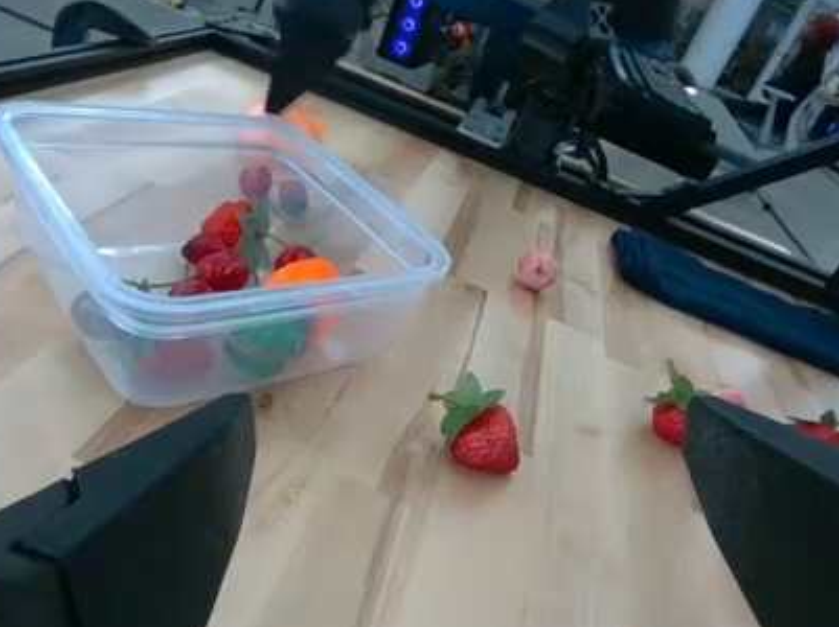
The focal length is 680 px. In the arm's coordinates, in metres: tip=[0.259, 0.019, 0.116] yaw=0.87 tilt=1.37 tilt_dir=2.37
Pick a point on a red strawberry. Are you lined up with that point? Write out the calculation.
Red strawberry: pixel (222, 268)
Where the gripper would land, going straight down: below the picture
Error right in the picture ≈ -0.073 m
Error up in the picture ≈ 0.240 m
Picture right, in the arm's axes = (cos(yaw), sin(yaw)) = (cos(0.87), sin(0.87)) = (0.645, 0.764)
Picture up, in the arm's axes = (-sin(yaw), cos(yaw)) = (-0.764, 0.645)
Move = error right × picture right + error up × picture up = -0.073 × (0.645, 0.764) + 0.240 × (-0.764, 0.645) = (-0.230, 0.099) m
New position = tip + move = (0.259, 0.019) + (-0.230, 0.099) = (0.029, 0.118) m
Length of the move = √((-0.230)² + 0.099²) = 0.250 m
Lined up (within 0.02 m)? 0.250 ≥ 0.02, so no
